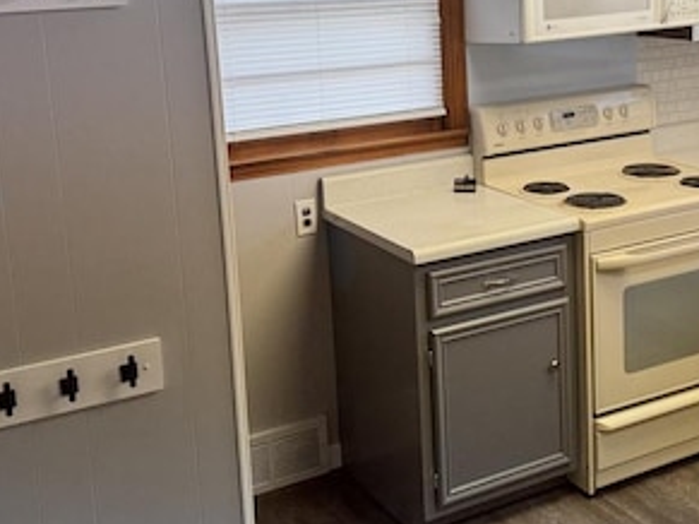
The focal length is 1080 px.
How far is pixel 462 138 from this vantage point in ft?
12.1

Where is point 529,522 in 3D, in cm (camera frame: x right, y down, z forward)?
(55, 79, 337)

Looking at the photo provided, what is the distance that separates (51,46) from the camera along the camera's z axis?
1949 millimetres

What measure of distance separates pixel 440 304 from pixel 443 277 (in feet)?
0.25

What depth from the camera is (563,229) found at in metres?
3.18

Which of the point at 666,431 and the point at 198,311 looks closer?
the point at 198,311

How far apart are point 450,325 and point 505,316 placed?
19cm

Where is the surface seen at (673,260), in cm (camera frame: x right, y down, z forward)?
(102, 0, 335)

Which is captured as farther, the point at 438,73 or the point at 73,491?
the point at 438,73

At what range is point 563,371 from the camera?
3324 millimetres

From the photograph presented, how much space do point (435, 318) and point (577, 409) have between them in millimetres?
633

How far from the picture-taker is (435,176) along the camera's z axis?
3.66 meters

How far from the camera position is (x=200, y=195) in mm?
2119

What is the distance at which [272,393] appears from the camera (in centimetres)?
363

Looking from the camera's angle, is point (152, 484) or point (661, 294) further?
point (661, 294)

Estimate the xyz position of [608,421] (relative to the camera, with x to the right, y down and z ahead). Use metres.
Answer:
(0.81, 0.49, 3.38)

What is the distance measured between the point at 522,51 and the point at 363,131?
25.4 inches

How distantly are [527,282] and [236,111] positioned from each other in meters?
1.04

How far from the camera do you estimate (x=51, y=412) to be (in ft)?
6.88

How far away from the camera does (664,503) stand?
3.40m

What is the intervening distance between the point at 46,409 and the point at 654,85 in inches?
108
